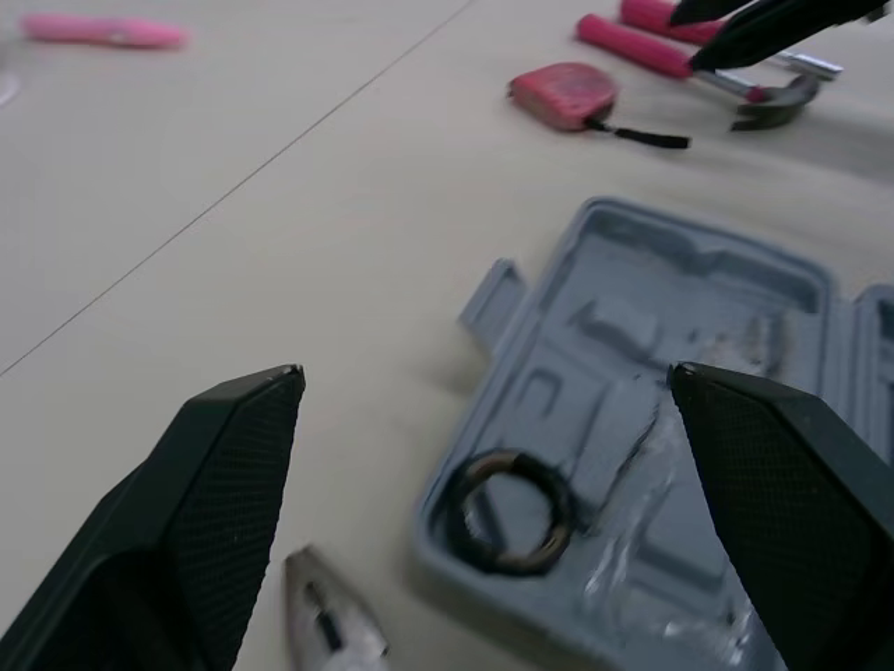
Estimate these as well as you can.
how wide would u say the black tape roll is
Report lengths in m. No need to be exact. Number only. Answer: 0.04
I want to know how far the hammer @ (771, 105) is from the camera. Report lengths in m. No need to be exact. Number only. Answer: 0.34
